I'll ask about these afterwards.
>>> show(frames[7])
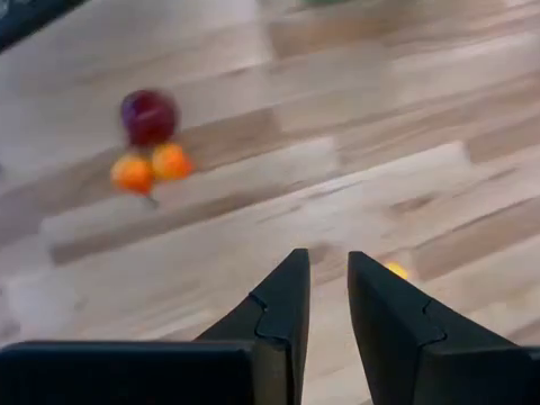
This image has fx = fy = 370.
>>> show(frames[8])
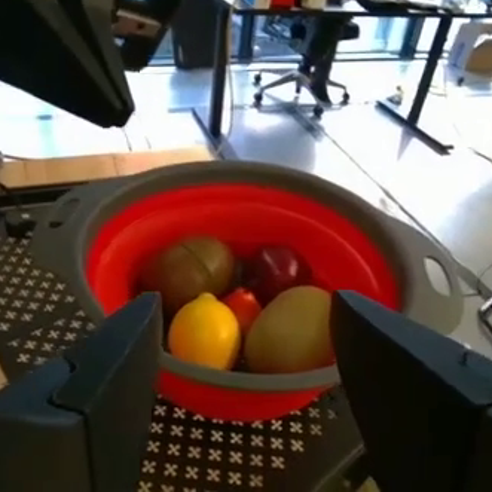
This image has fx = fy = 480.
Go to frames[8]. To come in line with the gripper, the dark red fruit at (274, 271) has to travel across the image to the left.
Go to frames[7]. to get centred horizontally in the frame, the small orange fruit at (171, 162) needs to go right.
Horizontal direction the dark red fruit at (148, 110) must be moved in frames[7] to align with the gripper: right.
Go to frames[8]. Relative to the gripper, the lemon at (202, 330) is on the left.
